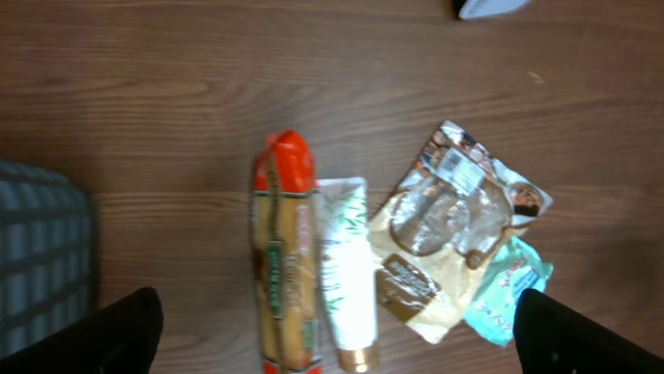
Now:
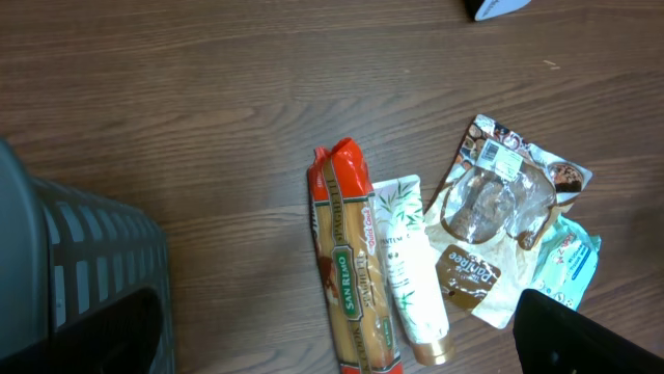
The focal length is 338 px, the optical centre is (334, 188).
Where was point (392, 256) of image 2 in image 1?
[326, 258]
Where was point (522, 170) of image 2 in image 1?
[481, 186]
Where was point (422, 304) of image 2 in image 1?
[349, 311]
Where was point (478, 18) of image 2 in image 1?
[463, 16]
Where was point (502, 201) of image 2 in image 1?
[455, 215]
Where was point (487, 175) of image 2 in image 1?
[444, 185]
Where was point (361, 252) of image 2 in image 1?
[293, 251]
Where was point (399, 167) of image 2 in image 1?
[353, 166]
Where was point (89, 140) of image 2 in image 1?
[25, 95]
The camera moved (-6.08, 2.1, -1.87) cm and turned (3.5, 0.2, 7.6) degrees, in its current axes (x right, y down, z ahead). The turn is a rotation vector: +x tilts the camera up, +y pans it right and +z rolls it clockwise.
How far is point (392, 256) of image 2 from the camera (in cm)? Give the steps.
In image 1: (326, 258)
Lens distortion: small
Without the rotation = (326, 258) rotated by (-3.5, -0.2, -7.6) degrees = (336, 280)
Shift in x = 336 - 392 = -56 px
Pixels from centre = 336 - 334 = 2 px
Depth = (focal length · move right - pixels from centre · move ahead) / shift = (338 · (-6.08) - 2 · (-1.87)) / (-56) = (-2055.04 - (-3.74)) / (-56) = -2051.3 / (-56) = 36.6 cm
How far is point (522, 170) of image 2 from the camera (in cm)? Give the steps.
In image 1: (481, 186)
Lens distortion: small
Without the rotation = (481, 186) rotated by (-3.5, -0.2, -7.6) degrees = (479, 187)
Shift in x = 479 - 522 = -43 px
Pixels from centre = 479 - 334 = 145 px
Depth = (focal length · move right - pixels from centre · move ahead) / shift = (338 · (-6.08) - 145 · (-1.87)) / (-43) = (-2055.04 - (-271.15)) / (-43) = -1783.89 / (-43) = 41.5 cm
